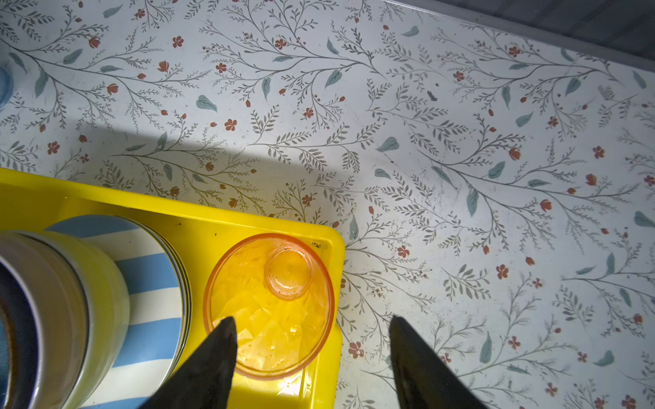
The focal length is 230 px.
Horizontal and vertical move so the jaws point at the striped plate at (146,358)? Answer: left 168 mm; down 151 mm
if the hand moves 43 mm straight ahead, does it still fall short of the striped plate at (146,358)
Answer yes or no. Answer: yes
